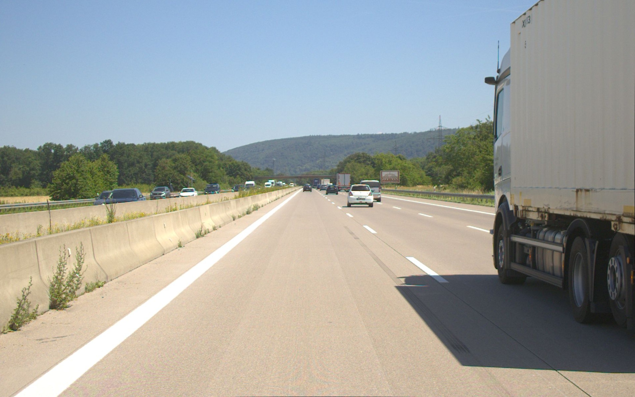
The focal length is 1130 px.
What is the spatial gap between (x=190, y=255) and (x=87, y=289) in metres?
9.81

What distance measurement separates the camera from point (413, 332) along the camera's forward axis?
11.5 metres

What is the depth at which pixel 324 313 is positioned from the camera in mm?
13201

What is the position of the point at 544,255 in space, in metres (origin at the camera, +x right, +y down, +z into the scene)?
(3.04, 0.80, 15.03)

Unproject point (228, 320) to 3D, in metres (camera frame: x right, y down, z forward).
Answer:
(-0.97, 1.39, 12.58)

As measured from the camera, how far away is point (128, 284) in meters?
16.9

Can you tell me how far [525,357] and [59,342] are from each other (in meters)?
4.36

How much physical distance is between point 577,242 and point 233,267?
840cm

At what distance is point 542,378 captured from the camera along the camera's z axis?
8.91 meters

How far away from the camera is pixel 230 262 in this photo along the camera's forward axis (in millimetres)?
21388

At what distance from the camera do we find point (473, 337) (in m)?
11.3

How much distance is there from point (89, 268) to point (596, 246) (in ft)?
19.8

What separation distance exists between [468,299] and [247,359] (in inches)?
223

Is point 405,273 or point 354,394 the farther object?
point 405,273

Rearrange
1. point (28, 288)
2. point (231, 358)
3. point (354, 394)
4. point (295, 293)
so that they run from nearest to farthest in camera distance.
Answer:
point (354, 394) → point (231, 358) → point (28, 288) → point (295, 293)

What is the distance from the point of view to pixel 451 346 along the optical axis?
419 inches

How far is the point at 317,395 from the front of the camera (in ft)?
26.8

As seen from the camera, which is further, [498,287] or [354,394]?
[498,287]

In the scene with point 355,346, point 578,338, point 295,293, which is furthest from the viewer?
point 295,293

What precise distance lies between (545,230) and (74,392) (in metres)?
8.37

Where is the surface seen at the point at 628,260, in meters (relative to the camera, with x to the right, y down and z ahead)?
(2.94, 0.61, 10.65)

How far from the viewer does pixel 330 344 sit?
422 inches

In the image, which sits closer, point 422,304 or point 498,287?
point 422,304
